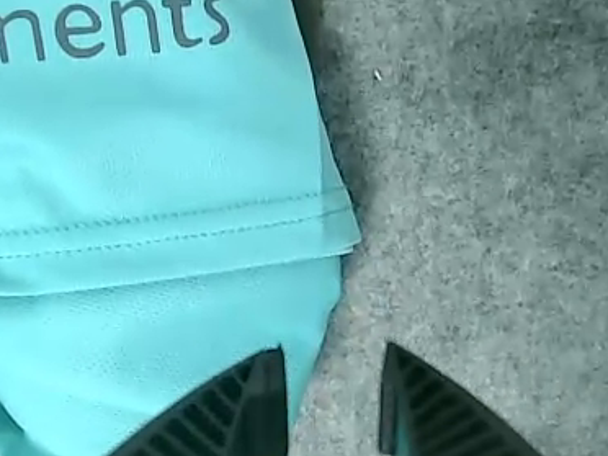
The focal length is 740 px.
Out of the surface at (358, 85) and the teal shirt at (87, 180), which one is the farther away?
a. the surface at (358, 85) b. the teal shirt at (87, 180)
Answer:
a.
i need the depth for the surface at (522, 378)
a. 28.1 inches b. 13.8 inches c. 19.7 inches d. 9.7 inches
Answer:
d.
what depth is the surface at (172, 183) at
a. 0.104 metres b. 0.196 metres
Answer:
b.
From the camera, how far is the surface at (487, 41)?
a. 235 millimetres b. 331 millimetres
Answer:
a.
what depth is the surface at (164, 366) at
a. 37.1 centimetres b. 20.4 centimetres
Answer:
b.
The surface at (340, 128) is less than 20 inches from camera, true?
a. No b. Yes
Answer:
b.
